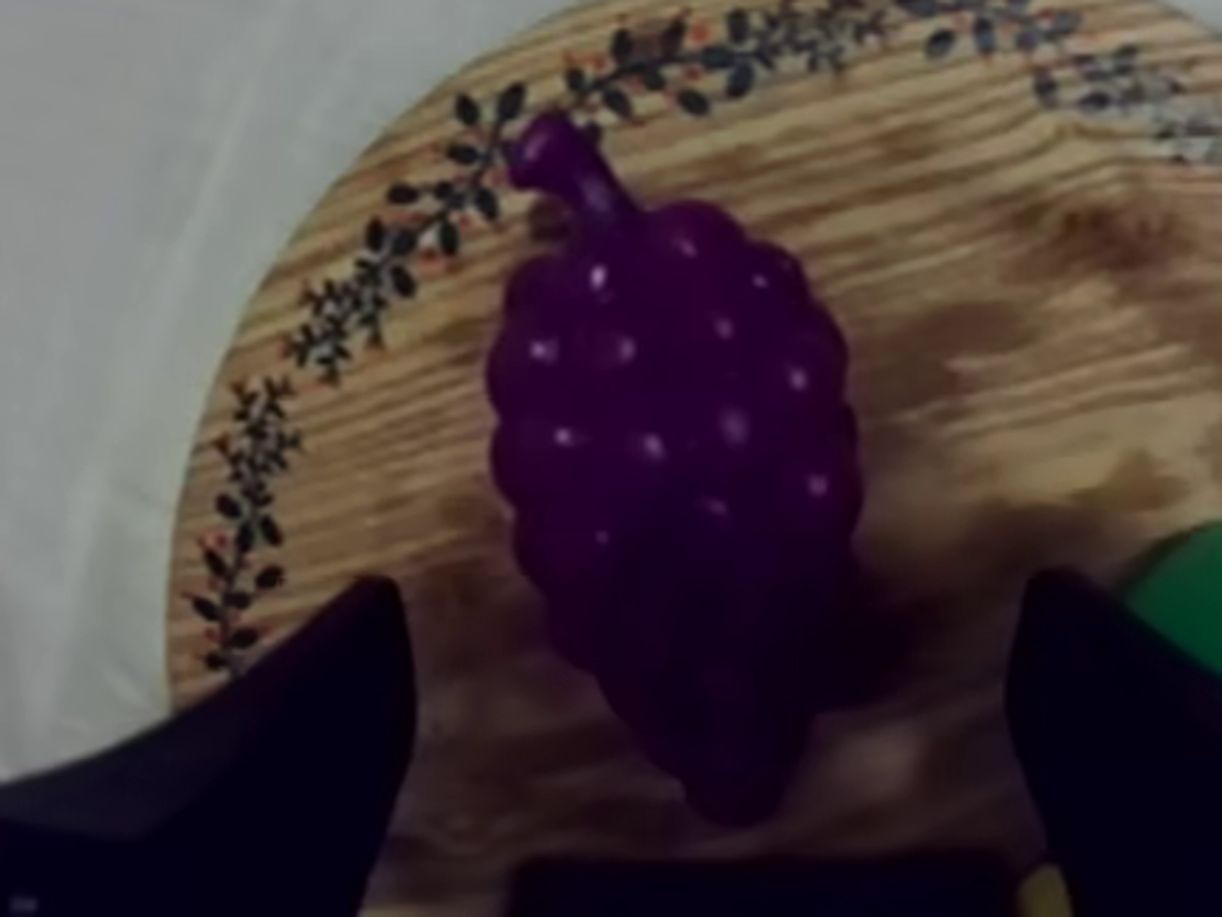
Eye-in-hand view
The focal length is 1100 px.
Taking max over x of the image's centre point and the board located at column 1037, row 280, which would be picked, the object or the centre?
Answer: The object
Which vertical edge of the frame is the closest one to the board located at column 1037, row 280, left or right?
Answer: Right
